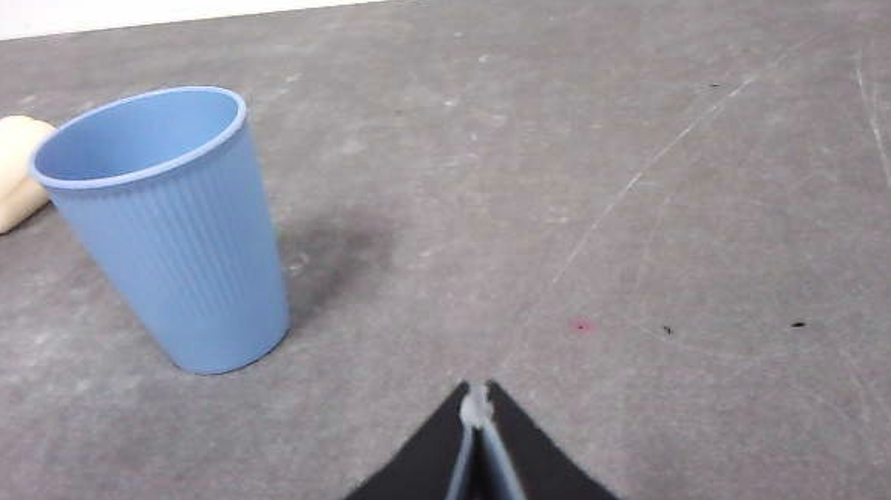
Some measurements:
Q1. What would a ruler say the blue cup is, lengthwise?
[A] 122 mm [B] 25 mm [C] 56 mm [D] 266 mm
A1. [A]

